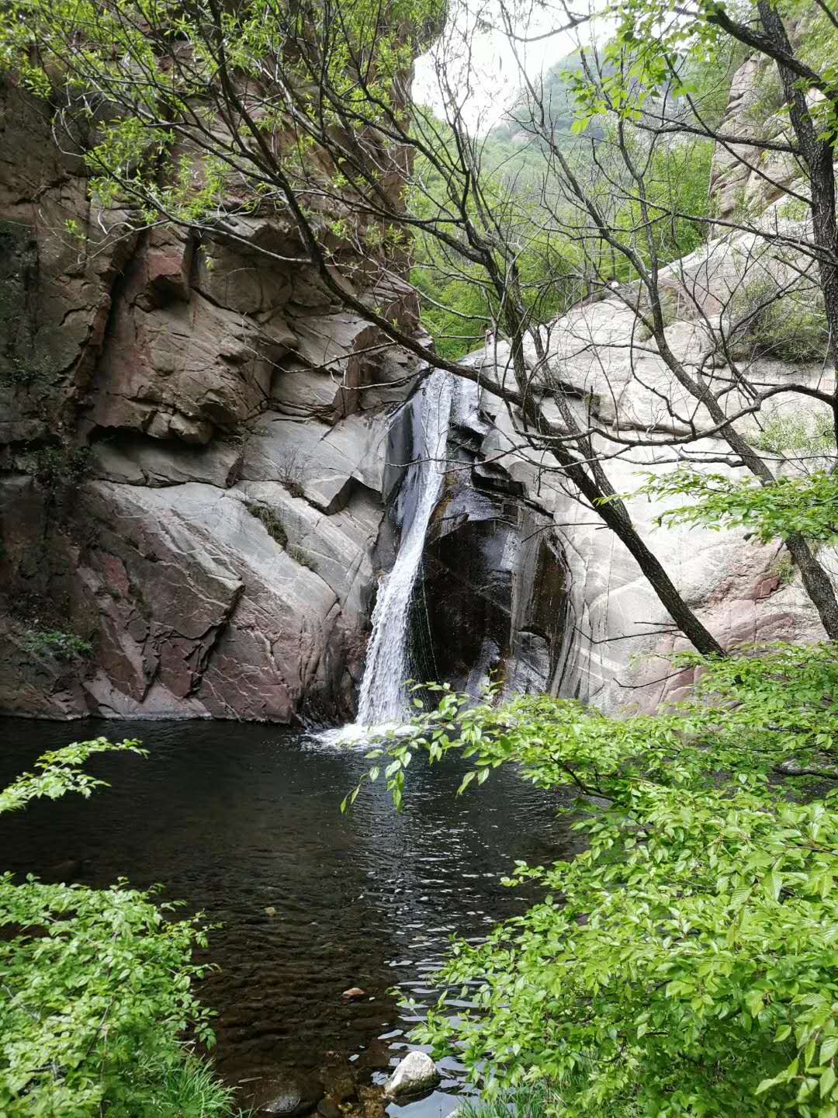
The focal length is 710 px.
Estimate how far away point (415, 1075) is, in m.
4.328
